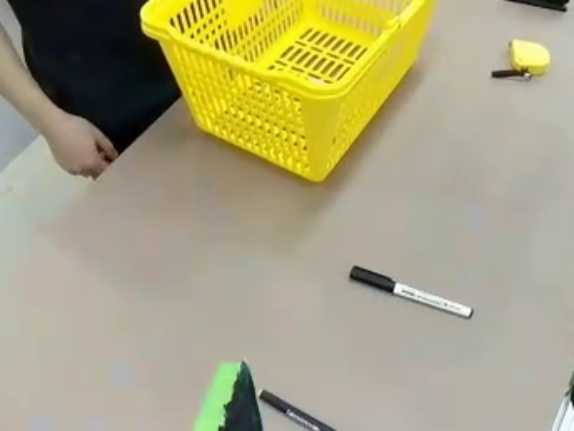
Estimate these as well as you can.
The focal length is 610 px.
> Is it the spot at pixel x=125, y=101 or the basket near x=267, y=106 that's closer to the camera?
The basket near x=267, y=106.
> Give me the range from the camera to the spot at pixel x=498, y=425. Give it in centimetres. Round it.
Approx. 54 centimetres.
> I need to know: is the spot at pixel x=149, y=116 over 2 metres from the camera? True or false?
False.
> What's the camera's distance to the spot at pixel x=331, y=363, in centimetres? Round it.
Approx. 59 centimetres.
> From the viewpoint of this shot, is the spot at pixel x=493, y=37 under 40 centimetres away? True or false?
False.
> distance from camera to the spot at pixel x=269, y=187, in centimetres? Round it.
Approx. 72 centimetres.
